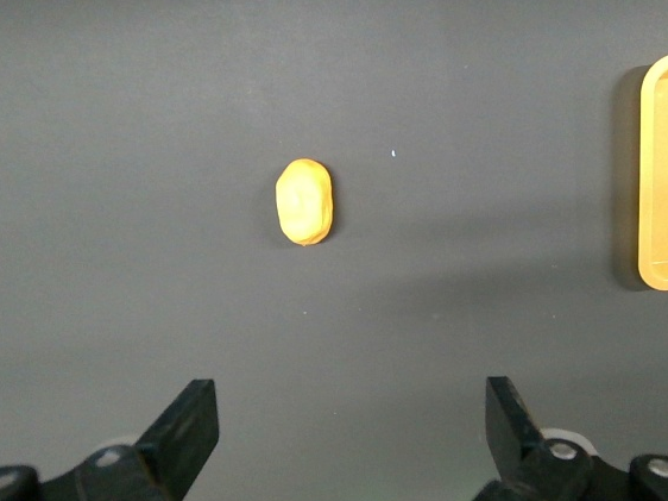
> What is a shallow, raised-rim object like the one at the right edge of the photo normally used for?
It is normally used for holding or carrying things.
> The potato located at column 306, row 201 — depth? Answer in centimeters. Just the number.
47.6
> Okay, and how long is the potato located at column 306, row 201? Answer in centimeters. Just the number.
9.1
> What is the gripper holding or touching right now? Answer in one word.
Nothing
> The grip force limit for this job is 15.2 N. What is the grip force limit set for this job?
The grip force limit is 15.2 N.
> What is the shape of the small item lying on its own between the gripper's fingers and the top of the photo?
It is a lumpy, rounded oblong.
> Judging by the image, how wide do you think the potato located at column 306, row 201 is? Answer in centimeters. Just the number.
6.1
